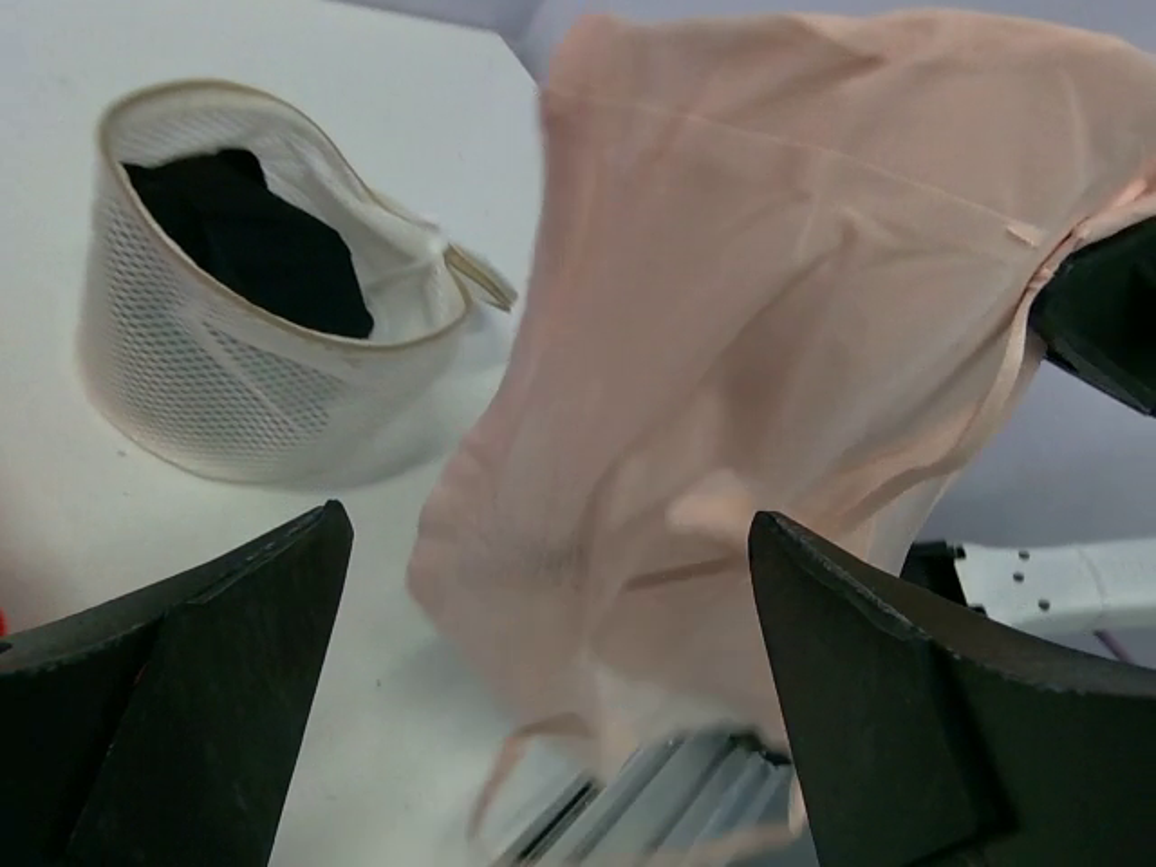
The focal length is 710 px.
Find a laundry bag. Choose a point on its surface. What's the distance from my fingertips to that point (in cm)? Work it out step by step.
Where the fingertips would meet: pixel (547, 522), depth ≈ 14.9 cm
Laundry bag: pixel (242, 396), depth ≈ 33.6 cm
Forward = object depth − fingertip depth = 33.6 − 14.9 = 18.7 cm
Right of the fingertips ≈ -15.3 cm
Down from the fingertips ≈ -3.8 cm
Total distance = √(forward² + right² + down²) = √(18.7² + (-15.3)² + (-3.8)²) = 24.5 cm
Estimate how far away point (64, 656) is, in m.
0.072
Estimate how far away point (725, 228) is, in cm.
16.1
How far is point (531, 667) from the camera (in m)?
0.248
